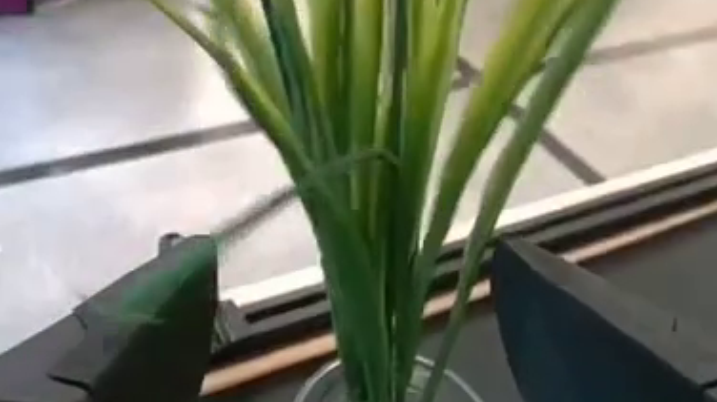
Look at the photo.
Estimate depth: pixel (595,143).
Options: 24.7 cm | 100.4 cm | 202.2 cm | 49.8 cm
202.2 cm
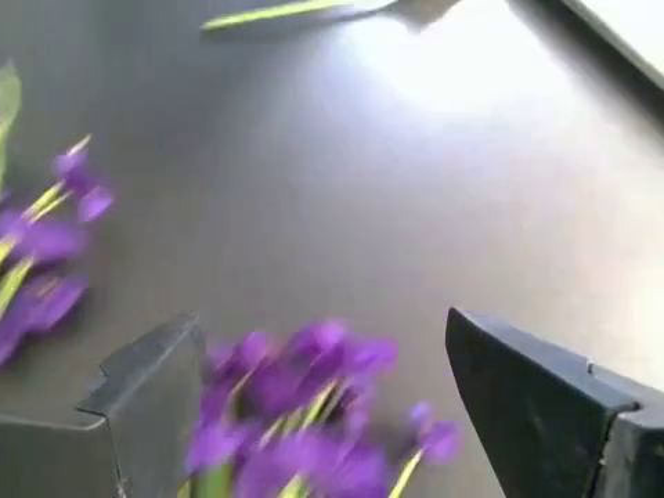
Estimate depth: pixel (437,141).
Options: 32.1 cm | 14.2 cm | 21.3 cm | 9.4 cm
32.1 cm
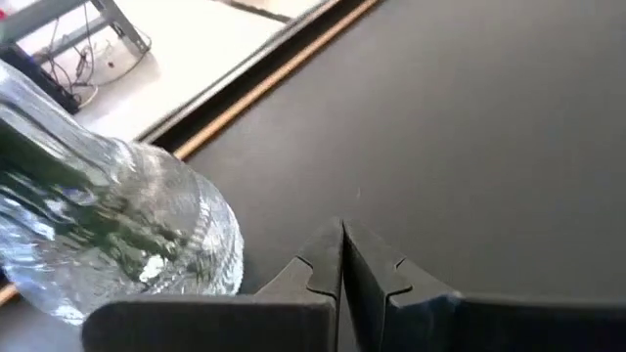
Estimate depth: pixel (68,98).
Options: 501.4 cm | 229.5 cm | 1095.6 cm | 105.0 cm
229.5 cm
